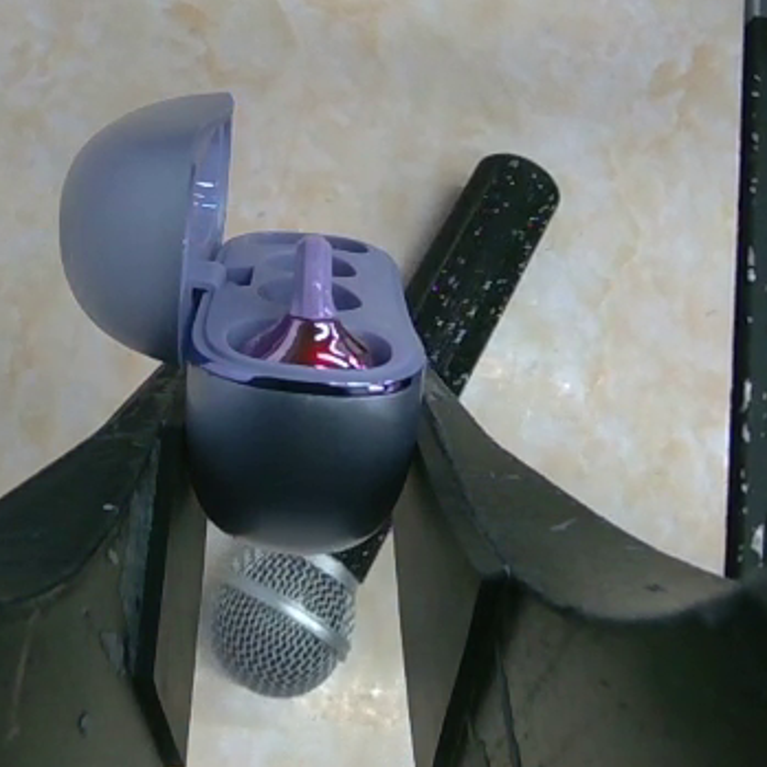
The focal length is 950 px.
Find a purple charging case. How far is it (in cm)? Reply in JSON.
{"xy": [297, 429], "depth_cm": 9.9}
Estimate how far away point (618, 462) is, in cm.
40.1
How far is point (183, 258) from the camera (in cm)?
10.0
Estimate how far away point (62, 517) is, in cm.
8.4
